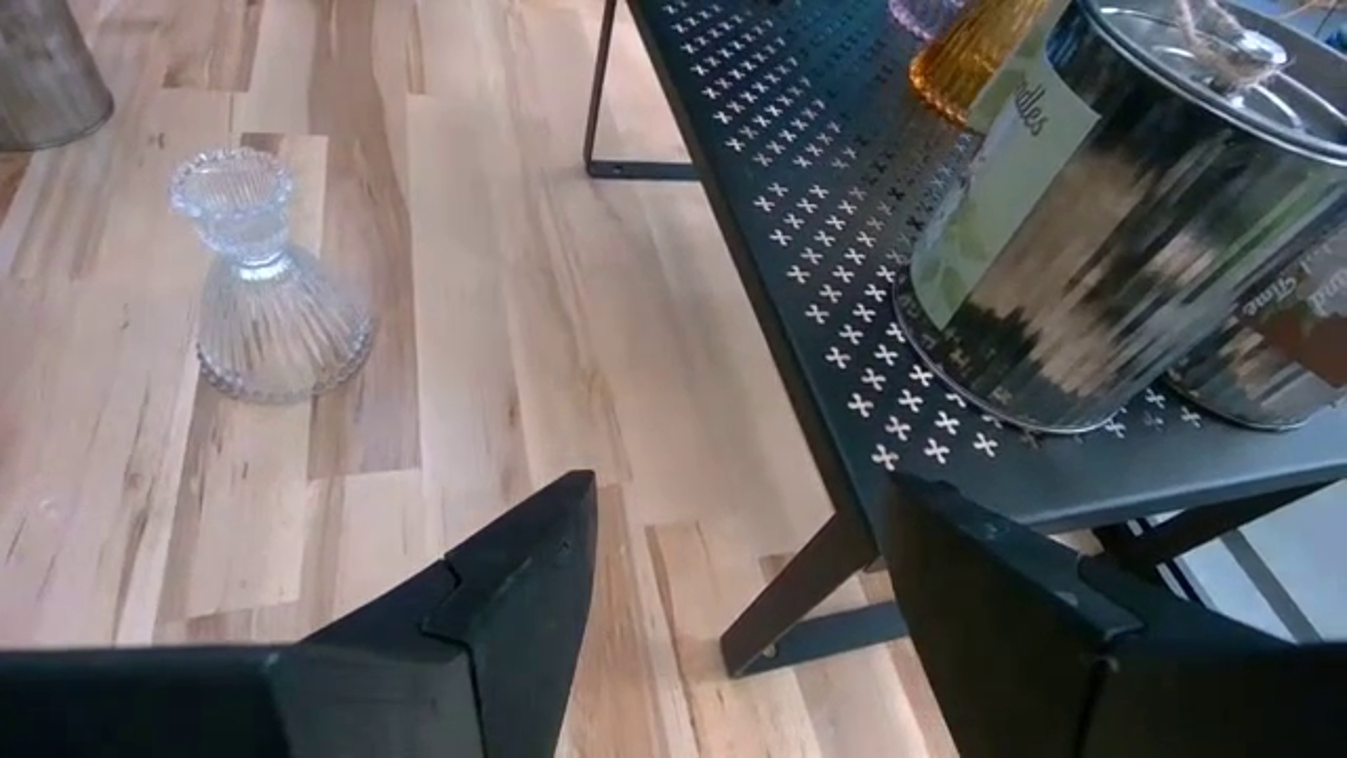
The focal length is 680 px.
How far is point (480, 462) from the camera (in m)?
0.30
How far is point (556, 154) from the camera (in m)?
0.44
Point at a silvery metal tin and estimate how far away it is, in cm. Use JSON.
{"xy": [1200, 180], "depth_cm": 13.4}
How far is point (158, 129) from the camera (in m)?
0.37
